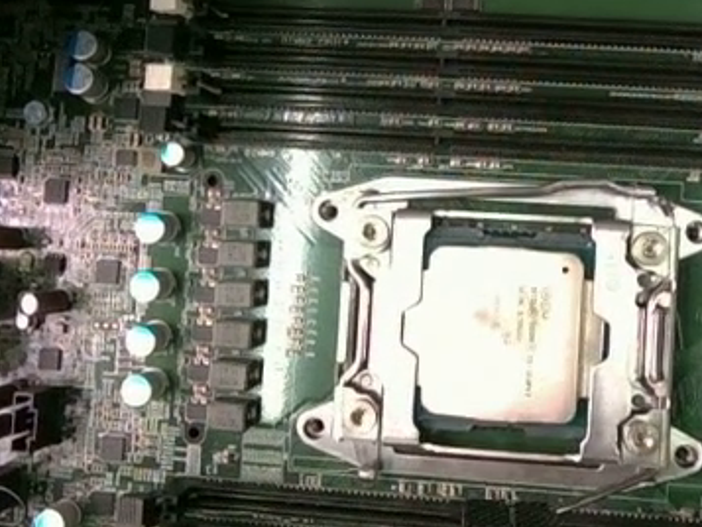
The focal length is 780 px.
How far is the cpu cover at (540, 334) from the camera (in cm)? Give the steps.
Physical size ≈ 8.3 cm
Opposite edges: (341, 325), (673, 340)
Size in the image = √((673 - 341)² + (340 - 325)²) = 332 px
Distance = focal length × physical size / size in the image = 780 × 8.3 / 332 = 19.5 cm
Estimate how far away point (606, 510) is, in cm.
19.3
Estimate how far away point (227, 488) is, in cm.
19.8
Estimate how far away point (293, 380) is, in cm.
20.1
